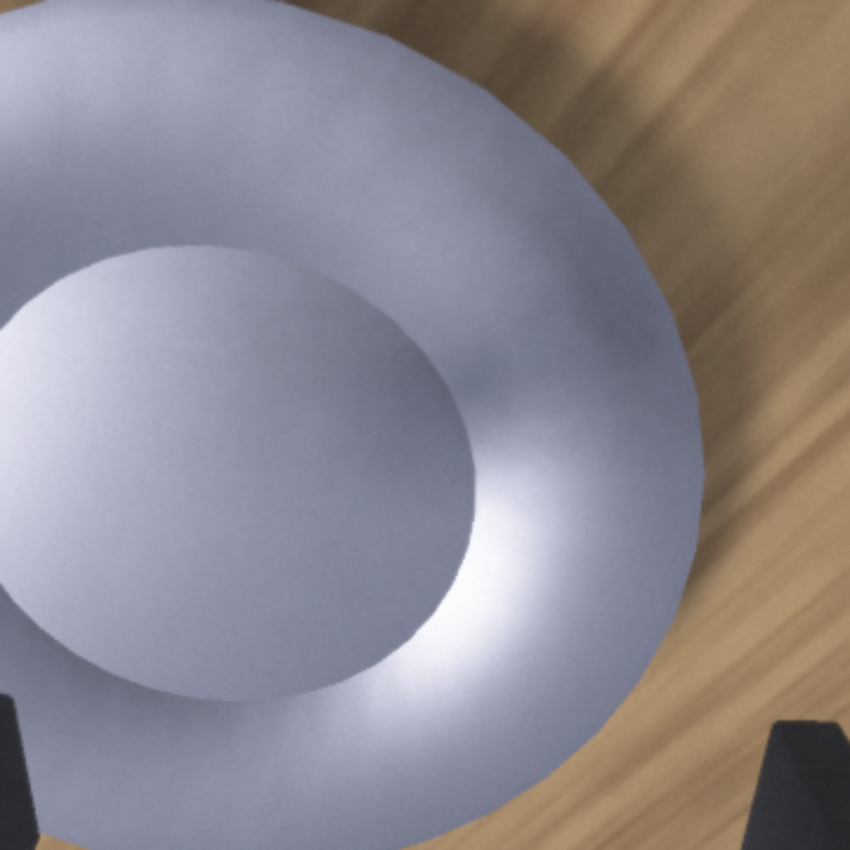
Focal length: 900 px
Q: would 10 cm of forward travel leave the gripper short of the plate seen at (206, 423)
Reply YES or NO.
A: NO
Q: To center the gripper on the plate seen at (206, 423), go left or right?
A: Hmm, left.
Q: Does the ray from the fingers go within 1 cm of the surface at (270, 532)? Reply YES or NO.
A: NO
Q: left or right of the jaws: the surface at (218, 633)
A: Hmm, left.
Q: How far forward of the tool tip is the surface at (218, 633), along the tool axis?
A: Close to 5.6 cm.
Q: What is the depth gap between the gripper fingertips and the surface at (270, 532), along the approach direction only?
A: 5.5 cm in the pointing direction.
